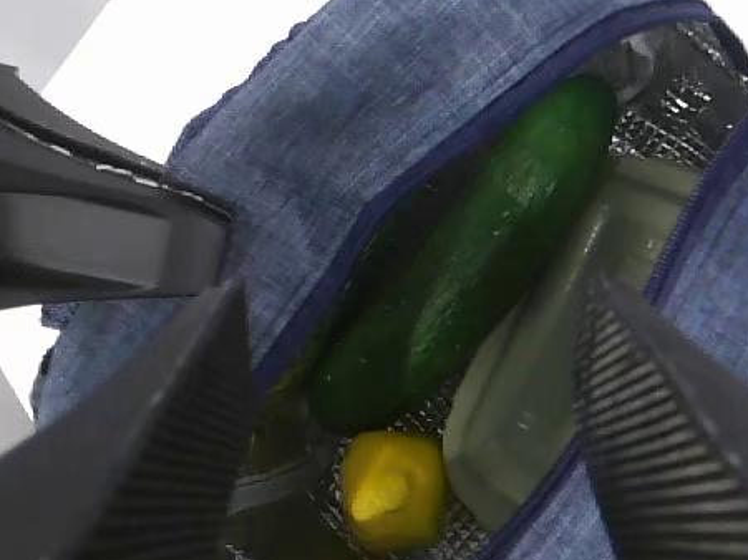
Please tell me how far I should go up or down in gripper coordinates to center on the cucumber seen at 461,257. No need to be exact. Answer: 4 centimeters down
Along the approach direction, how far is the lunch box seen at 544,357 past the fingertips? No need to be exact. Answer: 8 centimeters
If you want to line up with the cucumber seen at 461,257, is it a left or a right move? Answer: Right
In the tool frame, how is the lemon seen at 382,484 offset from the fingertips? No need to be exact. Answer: 1 centimeter left, 11 centimeters down, 8 centimeters forward
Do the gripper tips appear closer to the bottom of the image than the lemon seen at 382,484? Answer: No
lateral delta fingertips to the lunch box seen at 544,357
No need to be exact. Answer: 4 centimeters right
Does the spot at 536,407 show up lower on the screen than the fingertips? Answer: Yes
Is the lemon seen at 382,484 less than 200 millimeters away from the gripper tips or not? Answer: Yes
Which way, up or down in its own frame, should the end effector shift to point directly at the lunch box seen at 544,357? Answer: Down
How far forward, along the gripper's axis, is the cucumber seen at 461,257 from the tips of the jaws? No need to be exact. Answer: 9 centimeters
